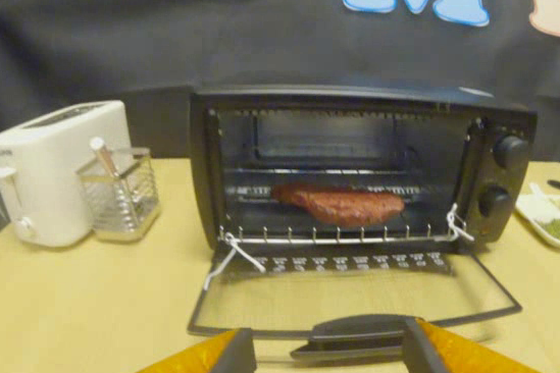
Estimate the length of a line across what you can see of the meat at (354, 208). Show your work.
Real size ≈ 13.5 cm
Opposite edges: (280, 202), (399, 213)
Size in the image = √((399 − 280)² + (213 − 202)²) = 120 px
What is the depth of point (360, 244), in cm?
38.1
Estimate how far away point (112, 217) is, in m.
0.38
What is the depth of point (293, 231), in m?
0.38
